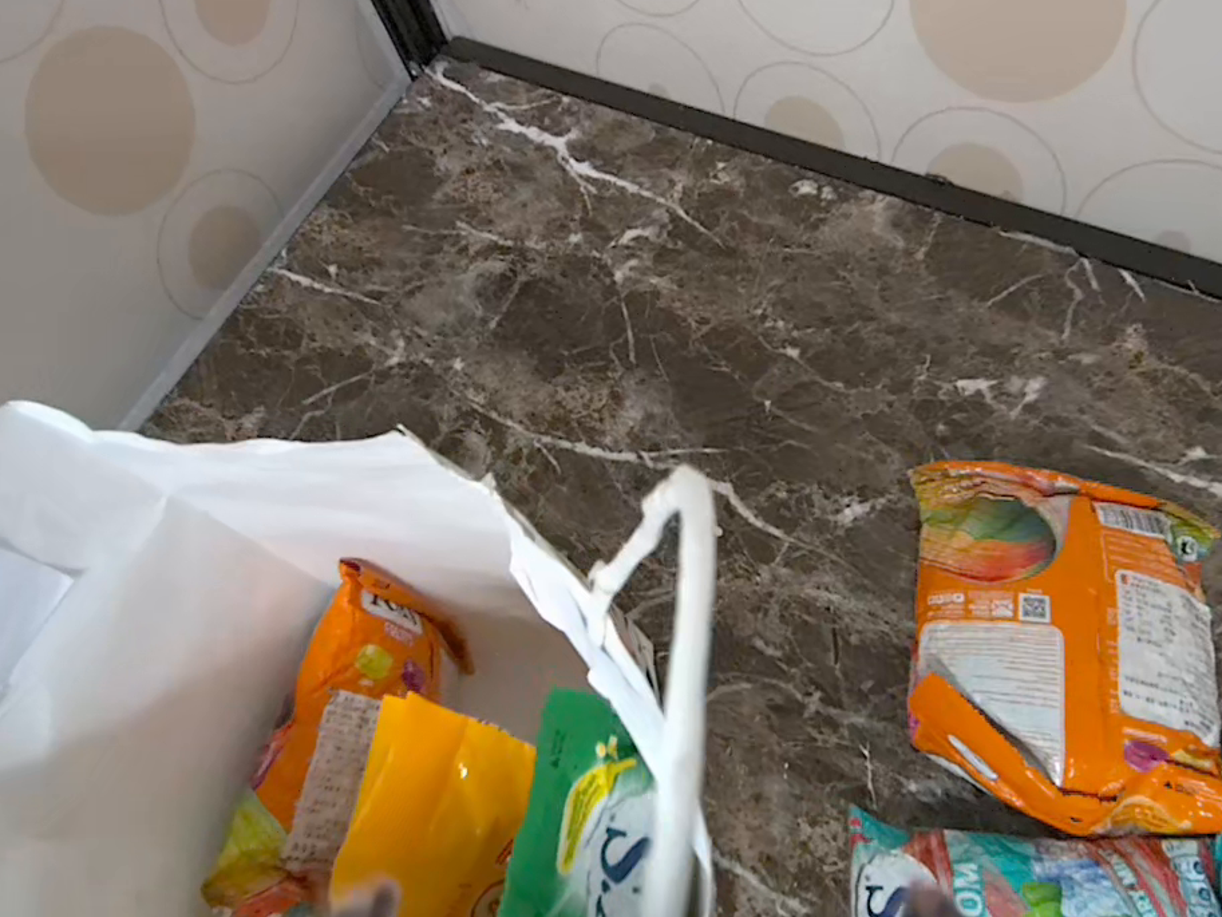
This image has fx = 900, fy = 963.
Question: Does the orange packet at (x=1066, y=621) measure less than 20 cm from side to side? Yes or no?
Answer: yes

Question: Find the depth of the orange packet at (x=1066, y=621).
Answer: 36.6 cm

